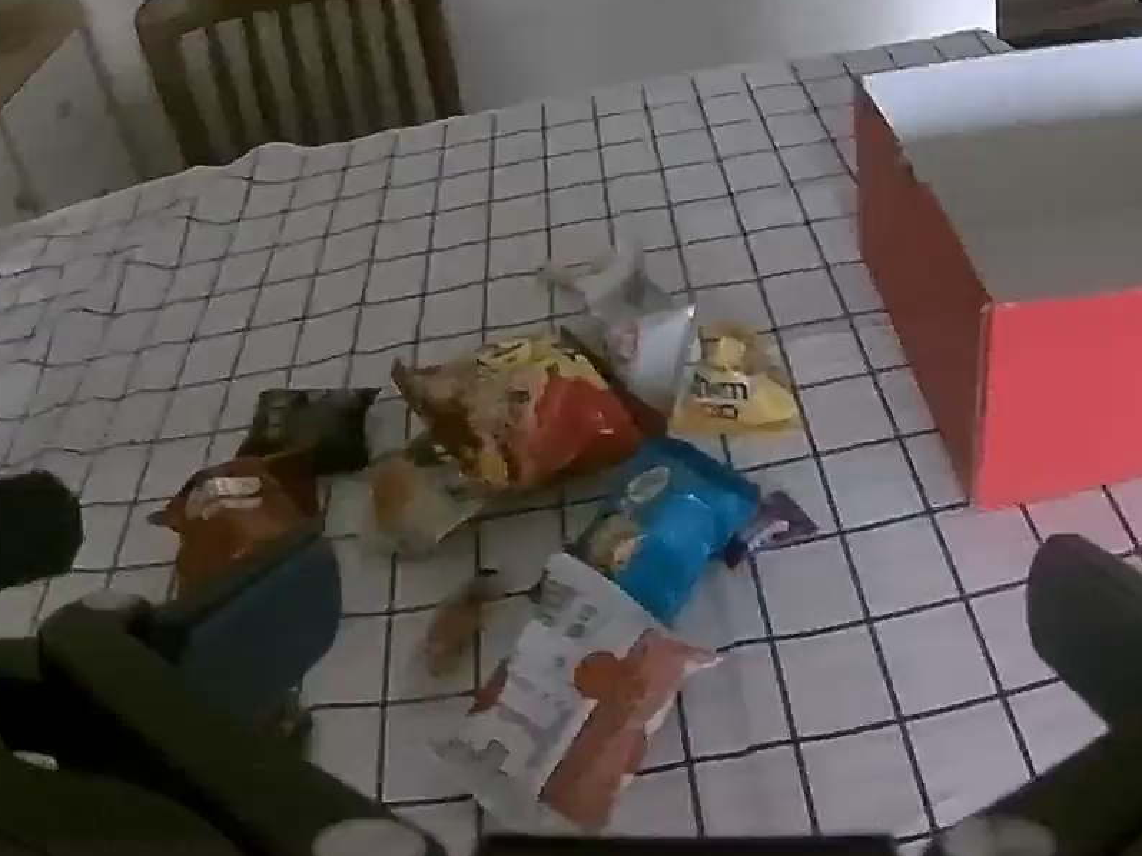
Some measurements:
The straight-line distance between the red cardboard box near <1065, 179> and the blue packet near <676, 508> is 31.1 centimetres.
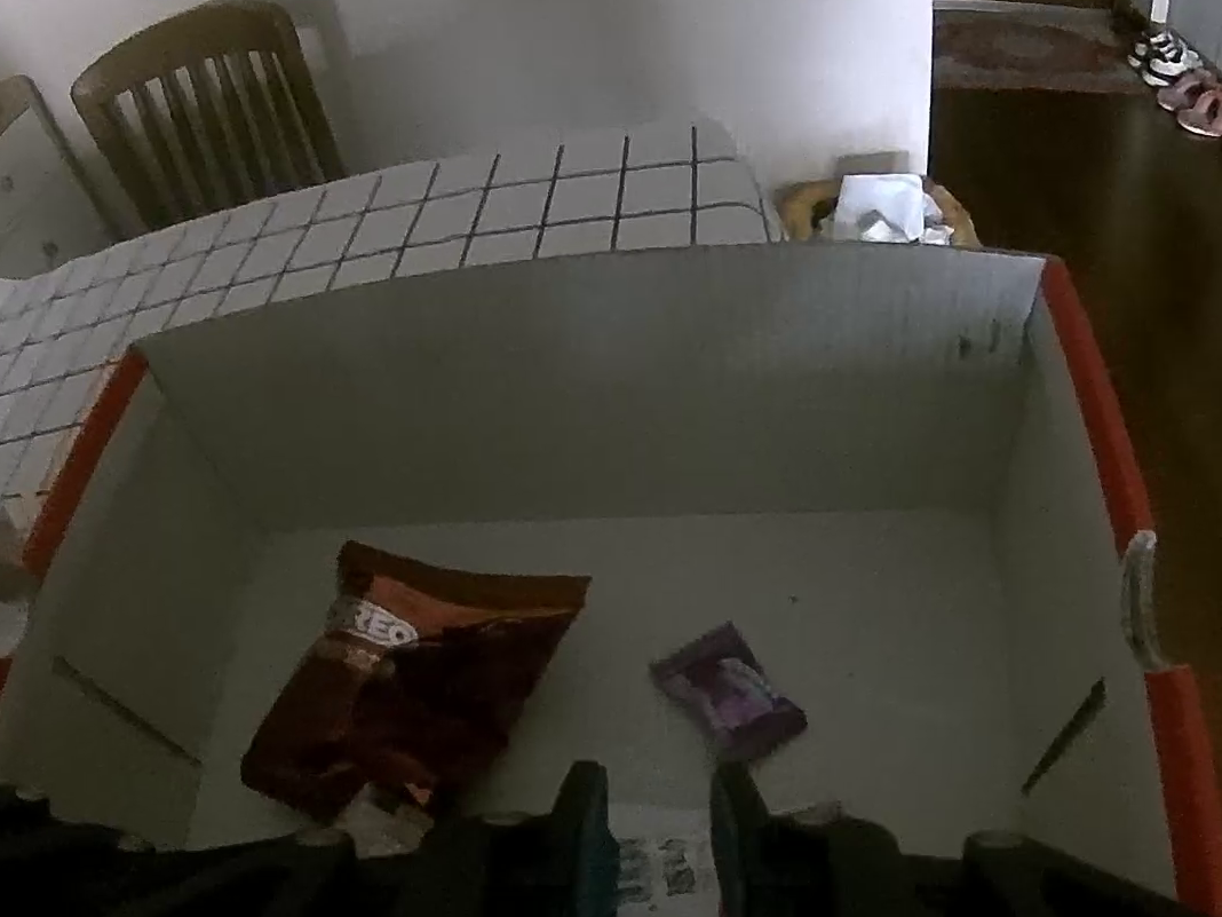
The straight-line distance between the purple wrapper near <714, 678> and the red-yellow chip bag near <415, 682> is 8.7 centimetres.
